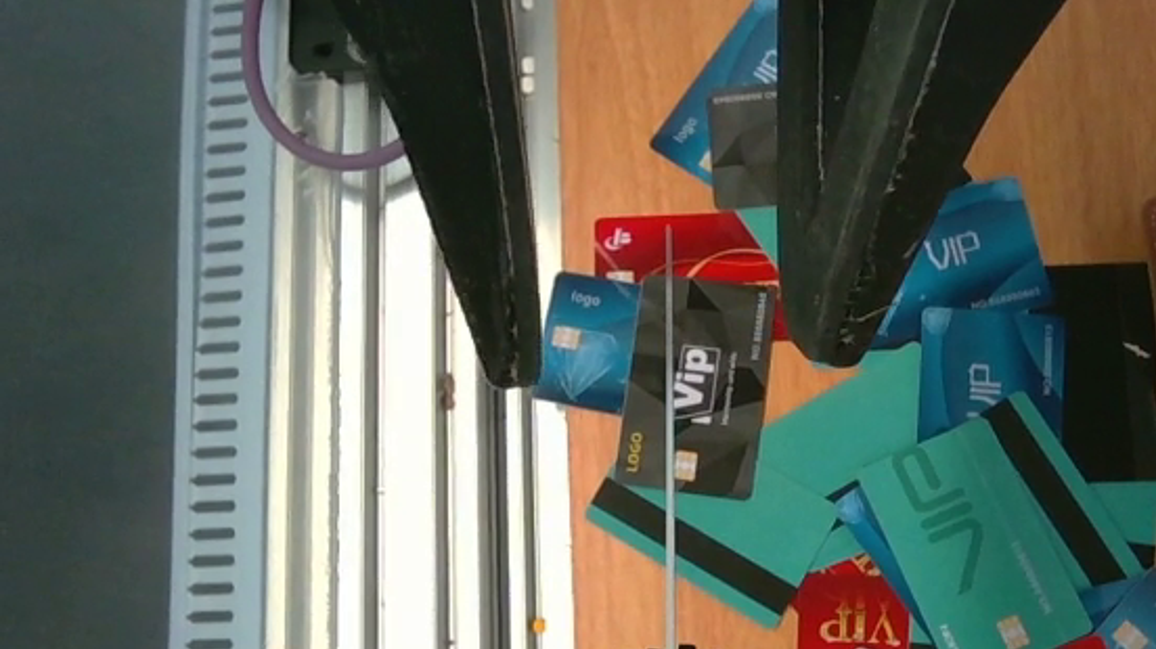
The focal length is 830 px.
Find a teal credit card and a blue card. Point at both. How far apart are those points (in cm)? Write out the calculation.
Teal credit card: pixel (993, 587), depth ≈ 29.8 cm
Blue card: pixel (985, 356), depth ≈ 31.5 cm
Gap across the image ≈ 8.5 cm
Depth gap = 31.5 - 29.8 = 1.7 cm
Straight-line distance = sqrt(gap across the image^2 + depth gap^2) = sqrt(8.5^2 + 1.7^2) = 8.7 cm
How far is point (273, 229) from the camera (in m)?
0.348
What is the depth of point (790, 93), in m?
0.100
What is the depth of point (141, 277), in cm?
35.1
